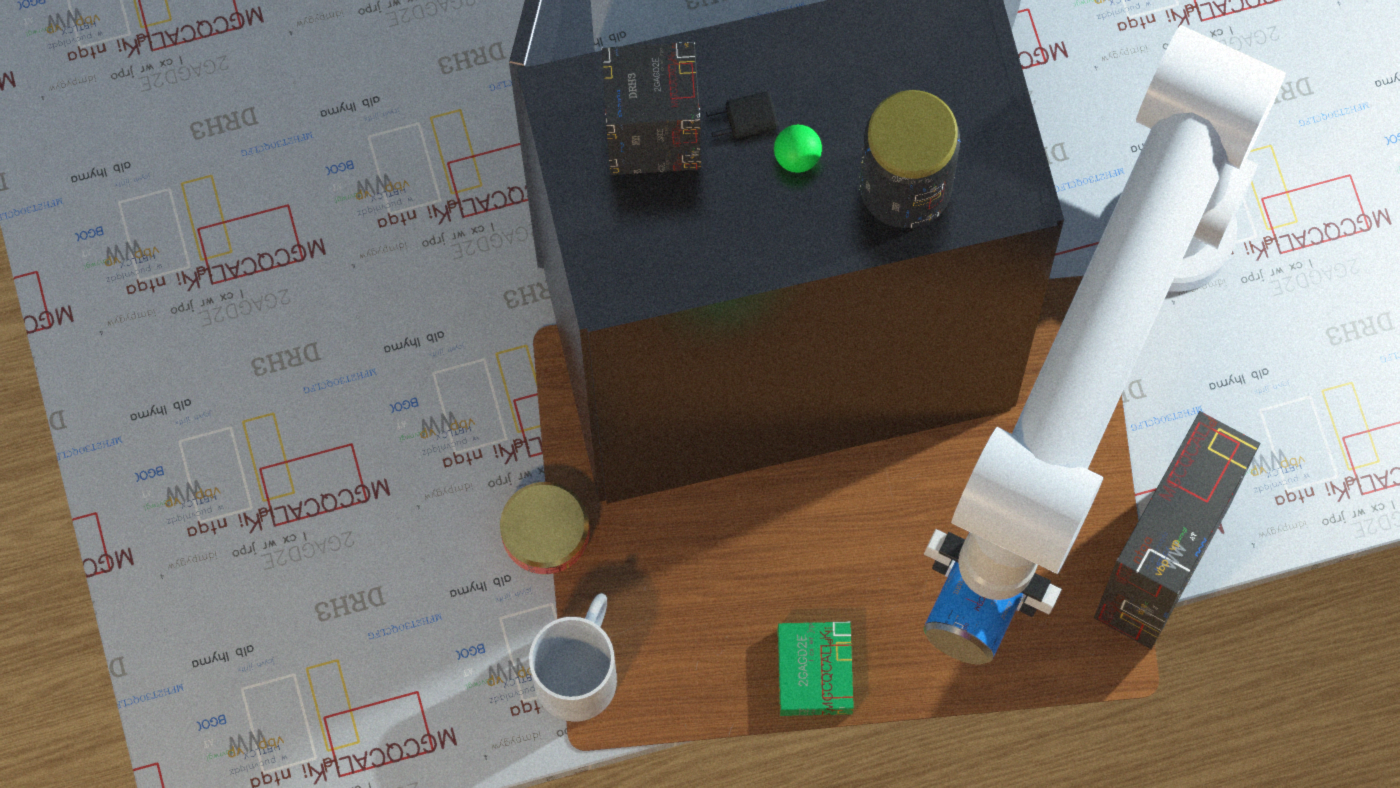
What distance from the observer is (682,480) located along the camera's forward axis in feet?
12.490

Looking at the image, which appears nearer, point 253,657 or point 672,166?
point 672,166

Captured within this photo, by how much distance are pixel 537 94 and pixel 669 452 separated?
48.3 cm

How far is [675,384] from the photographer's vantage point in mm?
3492

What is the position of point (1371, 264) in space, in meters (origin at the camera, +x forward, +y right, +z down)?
(3.891, 0.661, -0.127)

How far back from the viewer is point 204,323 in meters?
3.879

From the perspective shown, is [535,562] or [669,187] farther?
[535,562]

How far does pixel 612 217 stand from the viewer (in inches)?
130.49

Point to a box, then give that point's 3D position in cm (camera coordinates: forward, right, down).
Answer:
(815, 668), at (374.7, 10.9, 26.0)

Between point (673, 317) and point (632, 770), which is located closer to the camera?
point (673, 317)

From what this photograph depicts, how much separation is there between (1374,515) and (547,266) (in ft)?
2.735

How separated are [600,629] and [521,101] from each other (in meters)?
0.545

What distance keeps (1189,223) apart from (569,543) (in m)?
0.779

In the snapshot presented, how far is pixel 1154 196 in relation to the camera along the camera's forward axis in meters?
3.272

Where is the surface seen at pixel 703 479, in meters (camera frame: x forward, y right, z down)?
(3.822, 0.003, 0.083)

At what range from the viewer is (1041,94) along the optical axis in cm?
394.3

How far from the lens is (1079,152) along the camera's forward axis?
3926 mm

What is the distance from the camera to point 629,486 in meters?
3.782
